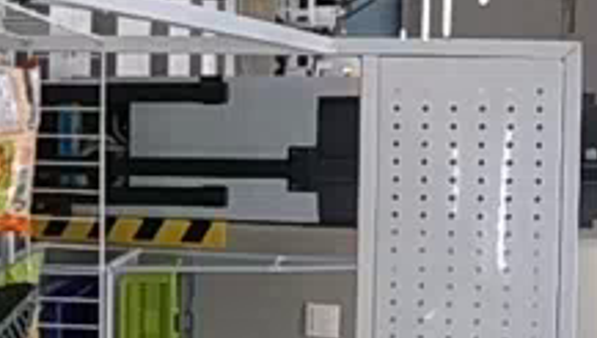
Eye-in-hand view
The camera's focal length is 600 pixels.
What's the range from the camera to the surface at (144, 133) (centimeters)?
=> approx. 219.9 centimeters
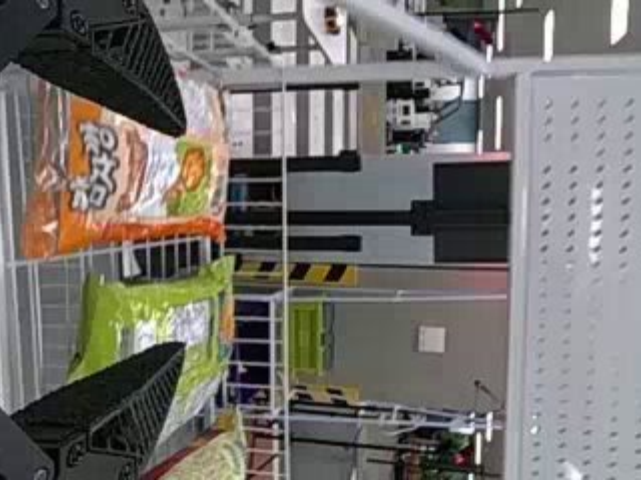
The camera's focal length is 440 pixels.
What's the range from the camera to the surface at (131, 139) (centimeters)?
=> approx. 31.5 centimeters
